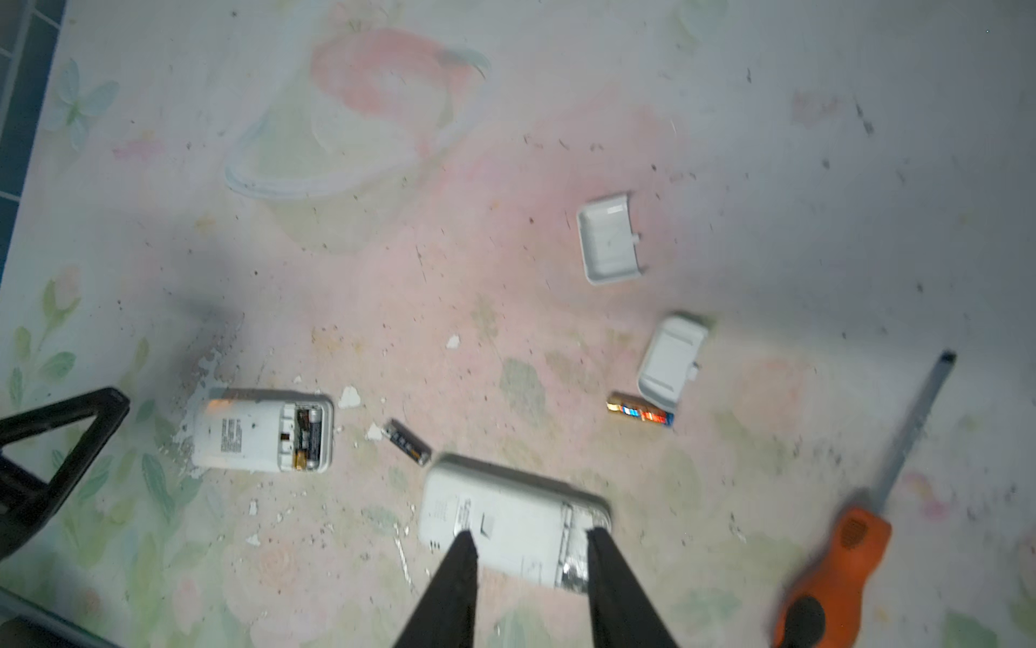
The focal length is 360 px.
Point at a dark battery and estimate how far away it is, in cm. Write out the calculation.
Location: (407, 440)
Endpoints: (386, 423), (430, 460)
Size in pixels = sqrt((430 - 386)^2 + (460 - 423)^2) = 57 px
Real size: about 4.5 cm
Depth = focal length * real size / size in pixels = 360 * 4.5 / 57 = 28.4 cm
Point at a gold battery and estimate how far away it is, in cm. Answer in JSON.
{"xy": [642, 412], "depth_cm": 24.4}
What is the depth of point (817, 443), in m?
0.227
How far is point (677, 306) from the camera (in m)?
0.253
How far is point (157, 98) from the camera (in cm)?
38.7
